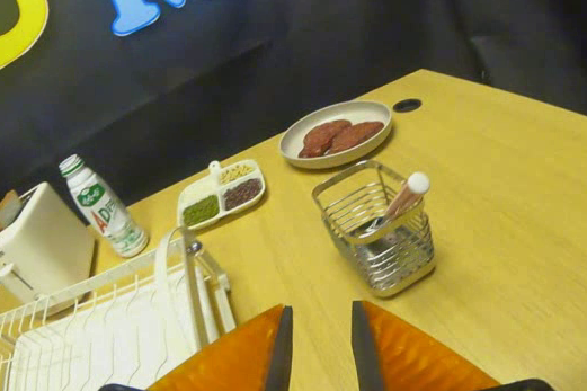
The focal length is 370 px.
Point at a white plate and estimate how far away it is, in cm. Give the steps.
Location: (358, 110)
Edges: (282, 153), (391, 117)
Size in pixels = sqrt((391 - 282)^2 + (153 - 117)^2) = 115 px
True size ≈ 19.6 cm
Depth = focal length * true size / size in pixels = 370 * 19.6 / 115 = 63.1 cm
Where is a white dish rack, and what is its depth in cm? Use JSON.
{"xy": [113, 330], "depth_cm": 35.6}
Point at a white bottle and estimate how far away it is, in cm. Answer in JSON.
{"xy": [92, 195], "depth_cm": 45.6}
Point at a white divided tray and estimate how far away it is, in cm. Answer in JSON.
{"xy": [207, 186], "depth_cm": 61.9}
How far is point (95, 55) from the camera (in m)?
0.663
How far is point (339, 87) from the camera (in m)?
0.928
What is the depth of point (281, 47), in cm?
84.3
